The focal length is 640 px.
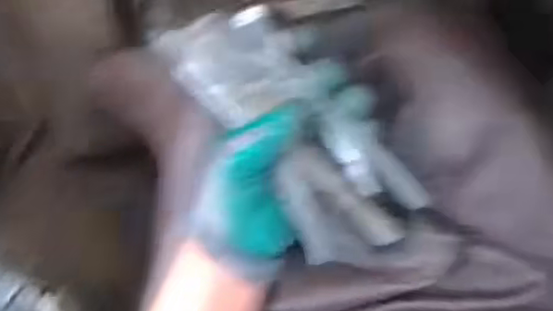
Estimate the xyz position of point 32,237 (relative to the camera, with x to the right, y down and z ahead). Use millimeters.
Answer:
(-371, 125, 974)

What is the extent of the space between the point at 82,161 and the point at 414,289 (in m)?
0.733

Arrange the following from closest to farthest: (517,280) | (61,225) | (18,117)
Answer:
1. (517,280)
2. (18,117)
3. (61,225)

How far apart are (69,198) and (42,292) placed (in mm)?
433

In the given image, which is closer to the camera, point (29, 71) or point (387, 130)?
point (387, 130)

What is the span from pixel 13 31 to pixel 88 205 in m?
0.300

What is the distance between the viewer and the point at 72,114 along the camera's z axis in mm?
985

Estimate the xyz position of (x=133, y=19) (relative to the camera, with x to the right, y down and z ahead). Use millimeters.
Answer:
(-207, -196, 929)

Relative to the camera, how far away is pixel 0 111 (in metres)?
0.908

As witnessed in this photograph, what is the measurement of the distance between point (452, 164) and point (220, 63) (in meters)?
0.174

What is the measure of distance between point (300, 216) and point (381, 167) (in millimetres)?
60

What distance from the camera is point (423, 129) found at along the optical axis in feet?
1.481

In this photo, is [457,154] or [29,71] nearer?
[457,154]

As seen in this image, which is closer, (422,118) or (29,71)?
(422,118)

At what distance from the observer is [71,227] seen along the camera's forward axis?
1.041m

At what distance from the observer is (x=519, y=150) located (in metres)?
0.450

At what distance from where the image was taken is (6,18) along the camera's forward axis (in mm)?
993

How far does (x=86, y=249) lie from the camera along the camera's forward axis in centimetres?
107.2

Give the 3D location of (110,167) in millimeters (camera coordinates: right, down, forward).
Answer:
(-281, 21, 1086)

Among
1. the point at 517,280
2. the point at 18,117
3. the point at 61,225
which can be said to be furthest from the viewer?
the point at 61,225

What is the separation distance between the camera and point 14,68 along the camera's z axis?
0.964m

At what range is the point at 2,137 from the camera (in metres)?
0.909

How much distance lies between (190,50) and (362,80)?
12.3cm
